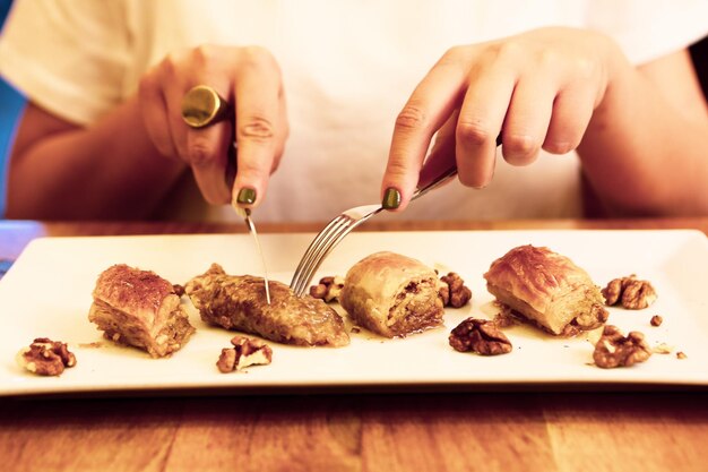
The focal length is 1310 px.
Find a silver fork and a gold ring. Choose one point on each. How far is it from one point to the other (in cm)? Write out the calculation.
Silver fork: pixel (343, 231), depth ≈ 66.0 cm
Gold ring: pixel (204, 106), depth ≈ 69.5 cm
Difference in the image plane ≈ 10.0 cm
Depth difference = 69.5 − 66.0 = 3.5 cm
Total distance = √(difference in the image plane² + depth difference²) = √(10.0² + 3.5²) = 10.6 cm
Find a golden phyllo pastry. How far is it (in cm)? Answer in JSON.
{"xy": [261, 315], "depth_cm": 61.0}
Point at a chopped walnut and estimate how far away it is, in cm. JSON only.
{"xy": [620, 349], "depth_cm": 56.6}
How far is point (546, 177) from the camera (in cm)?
89.8
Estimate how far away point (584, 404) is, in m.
0.553
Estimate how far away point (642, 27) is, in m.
0.874
